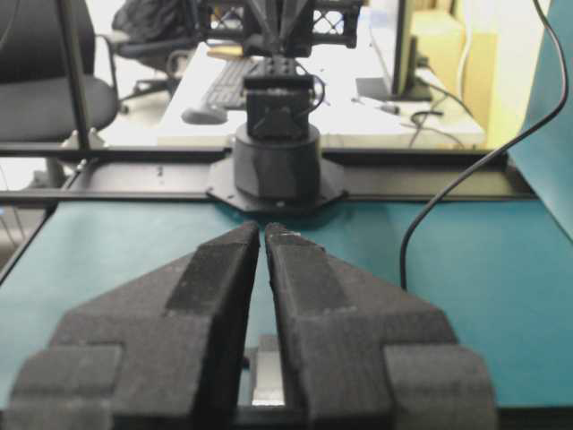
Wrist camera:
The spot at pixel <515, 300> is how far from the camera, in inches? I'd say 25.1 in.
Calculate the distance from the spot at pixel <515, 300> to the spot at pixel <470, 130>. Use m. 0.535 m
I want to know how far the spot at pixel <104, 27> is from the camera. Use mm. I'd estimate 3489 mm.
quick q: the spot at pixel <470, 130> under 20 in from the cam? No
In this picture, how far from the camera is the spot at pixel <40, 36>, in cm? 207.7 cm, roughly.
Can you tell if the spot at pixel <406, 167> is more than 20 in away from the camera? Yes
